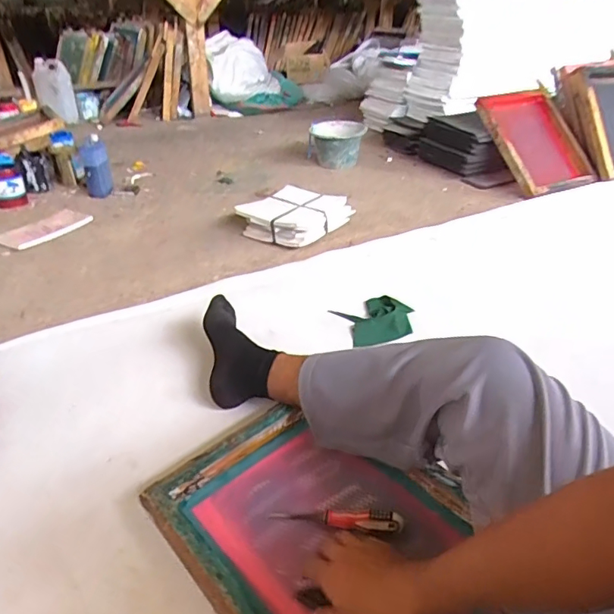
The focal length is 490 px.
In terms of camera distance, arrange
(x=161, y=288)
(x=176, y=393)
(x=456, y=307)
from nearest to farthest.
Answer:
(x=176, y=393)
(x=161, y=288)
(x=456, y=307)

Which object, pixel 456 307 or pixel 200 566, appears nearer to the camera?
pixel 200 566

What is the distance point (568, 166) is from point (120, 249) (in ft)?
4.59

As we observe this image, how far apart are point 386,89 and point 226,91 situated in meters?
0.75

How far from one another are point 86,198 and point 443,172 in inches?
48.42

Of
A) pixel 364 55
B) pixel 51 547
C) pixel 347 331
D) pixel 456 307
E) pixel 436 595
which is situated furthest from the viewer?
pixel 364 55

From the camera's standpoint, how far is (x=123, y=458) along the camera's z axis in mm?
777

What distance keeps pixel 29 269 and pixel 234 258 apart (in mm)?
524

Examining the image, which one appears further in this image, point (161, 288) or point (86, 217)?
point (86, 217)

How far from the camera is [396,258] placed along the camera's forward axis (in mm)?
1451

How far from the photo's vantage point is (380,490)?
71.5 cm

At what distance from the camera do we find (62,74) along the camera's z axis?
2174mm

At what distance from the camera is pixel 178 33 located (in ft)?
7.18

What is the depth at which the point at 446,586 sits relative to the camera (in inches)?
17.10

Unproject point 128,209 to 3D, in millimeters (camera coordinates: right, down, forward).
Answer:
(-574, -313, 1574)

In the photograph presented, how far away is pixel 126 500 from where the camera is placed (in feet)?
2.31

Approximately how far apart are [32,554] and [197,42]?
2138 mm

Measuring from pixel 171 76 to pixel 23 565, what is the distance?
2168 mm

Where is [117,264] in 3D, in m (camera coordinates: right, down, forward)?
(-0.504, -0.114, 1.299)

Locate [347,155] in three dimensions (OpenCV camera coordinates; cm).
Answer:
(14.7, -55.2, 177.6)

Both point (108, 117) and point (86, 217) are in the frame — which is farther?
point (108, 117)

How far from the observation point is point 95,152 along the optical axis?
1537 millimetres

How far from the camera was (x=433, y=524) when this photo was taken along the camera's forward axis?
0.66 m
